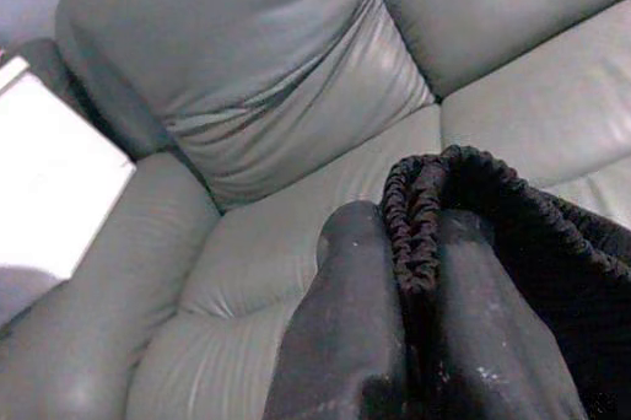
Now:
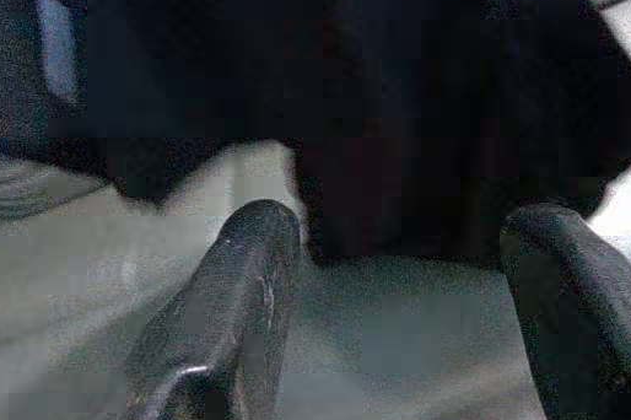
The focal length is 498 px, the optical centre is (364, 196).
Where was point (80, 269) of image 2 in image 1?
[307, 246]
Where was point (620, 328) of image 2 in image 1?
on the gripper
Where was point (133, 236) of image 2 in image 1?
hidden
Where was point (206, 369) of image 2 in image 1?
on the gripper
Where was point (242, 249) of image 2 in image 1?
on the gripper
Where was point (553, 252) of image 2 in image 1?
on the gripper
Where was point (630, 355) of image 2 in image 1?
on the gripper
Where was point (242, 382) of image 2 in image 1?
on the gripper
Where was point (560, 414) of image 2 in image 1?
on the gripper
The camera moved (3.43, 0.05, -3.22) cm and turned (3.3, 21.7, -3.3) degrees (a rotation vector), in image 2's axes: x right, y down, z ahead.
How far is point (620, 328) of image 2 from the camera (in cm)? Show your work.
Match in image 1: it moves with the camera, so can't triangulate
Estimated depth ≈ 6.0 cm
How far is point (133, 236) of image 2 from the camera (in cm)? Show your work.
Match in image 1: hidden, so can't triangulate
Estimated depth ≈ 67.3 cm
